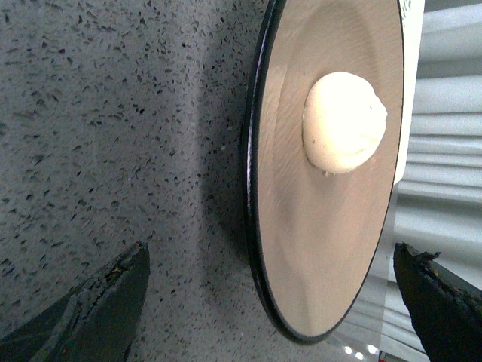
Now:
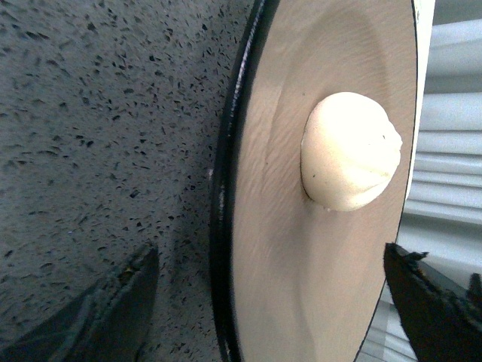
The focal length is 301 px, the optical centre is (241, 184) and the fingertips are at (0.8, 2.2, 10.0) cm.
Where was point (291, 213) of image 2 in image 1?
[294, 174]
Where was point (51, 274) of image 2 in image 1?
[118, 210]
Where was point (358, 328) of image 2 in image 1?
[354, 280]
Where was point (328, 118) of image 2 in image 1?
[325, 94]
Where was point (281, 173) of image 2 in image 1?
[286, 139]
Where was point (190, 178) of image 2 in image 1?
[212, 143]
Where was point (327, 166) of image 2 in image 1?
[324, 133]
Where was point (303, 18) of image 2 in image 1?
[303, 10]
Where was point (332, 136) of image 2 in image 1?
[328, 108]
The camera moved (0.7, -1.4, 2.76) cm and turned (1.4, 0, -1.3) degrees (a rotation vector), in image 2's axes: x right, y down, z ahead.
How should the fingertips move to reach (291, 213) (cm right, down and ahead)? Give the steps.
Same point in image 1: (294, 174)
Lens distortion: small
Without the rotation = (294, 174) rotated by (-1.4, 0, 1.3) degrees = (294, 183)
Parallax in y = 183 - 213 = -30 px
Pixels from centre = 183 - 184 = -1 px
Depth = (focal length * move down - pixels from centre * move ahead) / parallax = (301 * (-1.4) - (-1) * 2.76) / (-30) = (-421.4 - (-2.76)) / (-30) = -418.64 / (-30) = 14.0 cm
Right of the camera = (x - centre x) * depth / focal length = (291 - 241) * 14.0 / 301 = 2.3 cm
Down from the camera = (y - centre y) * depth / focal length = (213 - 184) * 14.0 / 301 = 1.3 cm
Offset = (right, down, depth) - fingertips = (2.3, 1.3, 14.0) - (0.8, 2.2, 10.0) = (1.5, -0.9, 4.0) cm
Would the fingertips close on that exact spot? no
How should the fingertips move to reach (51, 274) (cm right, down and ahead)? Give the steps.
Same point in image 1: (118, 210)
Lens distortion: small
Without the rotation = (118, 210) rotated by (-1.4, 0, 1.3) degrees = (117, 215)
Parallax in x = 117 - 51 = 66 px
Pixels from centre = 117 - 241 = -124 px
Depth = (focal length * move right - pixels from centre * move ahead) / parallax = (301 * 0.7 - (-124) * 2.76) / 66 = (210.7 - (-342.24)) / 66 = 552.94 / 66 = 8.4 cm
Right of the camera = (x - centre x) * depth / focal length = (51 - 241) * 8.4 / 301 = -5.3 cm
Down from the camera = (y - centre y) * depth / focal length = (274 - 184) * 8.4 / 301 = 2.5 cm
Offset = (right, down, depth) - fingertips = (-5.3, 2.5, 8.4) - (0.8, 2.2, 10.0) = (-6.1, 0.3, -1.6) cm
Would the fingertips close on that exact spot? no
